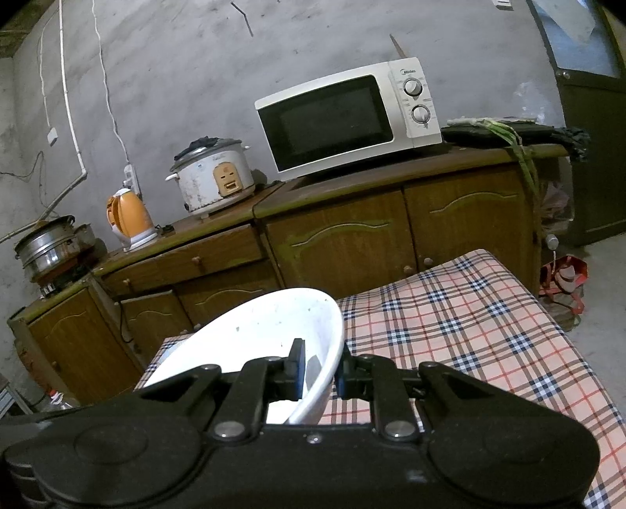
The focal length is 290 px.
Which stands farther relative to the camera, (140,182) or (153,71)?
(140,182)

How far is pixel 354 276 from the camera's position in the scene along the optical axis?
2.629 ft

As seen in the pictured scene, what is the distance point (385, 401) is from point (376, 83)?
2.555 ft

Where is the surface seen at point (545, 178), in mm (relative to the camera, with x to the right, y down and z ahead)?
(799, -332, 731)

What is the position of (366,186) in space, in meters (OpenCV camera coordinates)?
(0.127, -0.215, 0.684)

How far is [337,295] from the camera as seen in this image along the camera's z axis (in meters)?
0.834

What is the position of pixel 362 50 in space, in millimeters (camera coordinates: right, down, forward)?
(191, -897, 904)

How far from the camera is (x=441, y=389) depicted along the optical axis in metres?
0.071

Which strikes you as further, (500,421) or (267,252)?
(267,252)

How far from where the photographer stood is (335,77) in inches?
24.96

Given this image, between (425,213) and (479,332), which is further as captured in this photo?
(425,213)

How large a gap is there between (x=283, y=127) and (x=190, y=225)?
447 mm

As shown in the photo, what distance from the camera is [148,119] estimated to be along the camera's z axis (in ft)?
3.677

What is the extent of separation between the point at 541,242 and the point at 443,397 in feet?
3.019

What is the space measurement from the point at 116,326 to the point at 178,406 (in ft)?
4.186

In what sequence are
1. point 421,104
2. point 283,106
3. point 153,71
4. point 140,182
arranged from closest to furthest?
point 421,104
point 283,106
point 153,71
point 140,182

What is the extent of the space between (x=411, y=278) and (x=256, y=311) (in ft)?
1.901

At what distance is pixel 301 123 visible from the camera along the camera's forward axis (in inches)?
27.96

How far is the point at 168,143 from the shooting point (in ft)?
3.851

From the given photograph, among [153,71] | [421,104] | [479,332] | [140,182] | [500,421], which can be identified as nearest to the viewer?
[500,421]

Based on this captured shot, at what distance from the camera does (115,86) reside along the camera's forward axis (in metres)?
1.033

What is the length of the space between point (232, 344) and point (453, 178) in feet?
2.196

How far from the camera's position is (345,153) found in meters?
0.731
